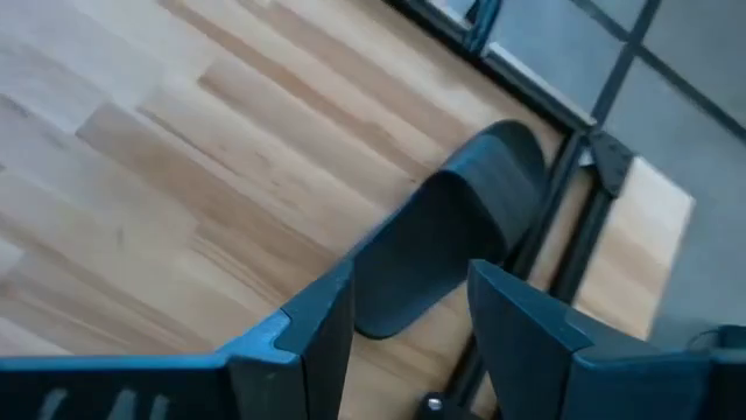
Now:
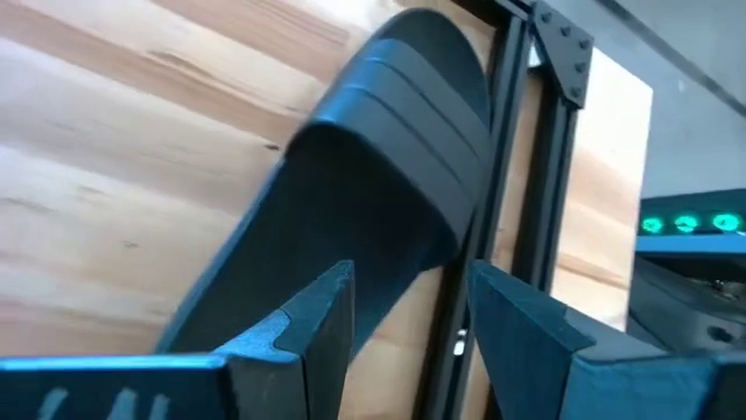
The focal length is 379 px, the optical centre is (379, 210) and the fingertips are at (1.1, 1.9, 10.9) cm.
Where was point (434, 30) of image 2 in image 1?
[517, 134]
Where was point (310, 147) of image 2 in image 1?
[437, 183]
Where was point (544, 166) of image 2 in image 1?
[580, 229]
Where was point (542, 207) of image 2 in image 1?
[573, 255]
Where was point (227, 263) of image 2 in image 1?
[377, 237]
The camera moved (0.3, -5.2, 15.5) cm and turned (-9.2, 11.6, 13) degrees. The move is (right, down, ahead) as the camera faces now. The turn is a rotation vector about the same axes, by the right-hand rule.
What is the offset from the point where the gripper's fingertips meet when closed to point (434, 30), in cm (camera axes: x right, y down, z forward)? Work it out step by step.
Match in image 1: (517, 134)
Lens distortion: small
With the camera's turn undone = (517, 134) rotated by (9.2, -11.6, -13) degrees = (413, 52)
Shift in y = 52 - 30 = 22 px
Pixels from centre = 52 - 210 = -158 px
Depth = (focal length * move down - pixels from centre * move ahead) / shift = (379 * (-5.2) - (-158) * 15.5) / 22 = (-1970.8 - (-2449)) / 22 = 478.2 / 22 = 21.7 cm
Right of the camera = (x - centre x) * depth / focal length = (434 - 379) * 21.7 / 379 = 3.1 cm
Down from the camera = (y - centre y) * depth / focal length = (30 - 210) * 21.7 / 379 = -10.3 cm
Offset = (right, down, depth) - fingertips = (3.1, -10.3, 21.7) - (1.1, 1.9, 10.9) = (2.0, -12.2, 10.8) cm
Would the fingertips close on that exact spot? no
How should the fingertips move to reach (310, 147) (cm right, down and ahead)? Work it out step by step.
Match in image 1: (437, 183)
Lens distortion: small
With the camera's turn undone = (437, 183) rotated by (9.2, -11.6, -13) degrees = (346, 117)
Shift in x = 346 - 310 = 36 px
Pixels from centre = 346 - 379 = -33 px
Depth = (focal length * move right - pixels from centre * move ahead) / shift = (379 * 0.3 - (-33) * 15.5) / 36 = (113.7 - (-511.5)) / 36 = 625.2 / 36 = 17.4 cm
Right of the camera = (x - centre x) * depth / focal length = (310 - 379) * 17.4 / 379 = -3.2 cm
Down from the camera = (y - centre y) * depth / focal length = (147 - 210) * 17.4 / 379 = -2.9 cm
Offset = (right, down, depth) - fingertips = (-3.2, -2.9, 17.4) - (1.1, 1.9, 10.9) = (-4.3, -4.8, 6.5) cm
Would the fingertips close on that exact spot? no
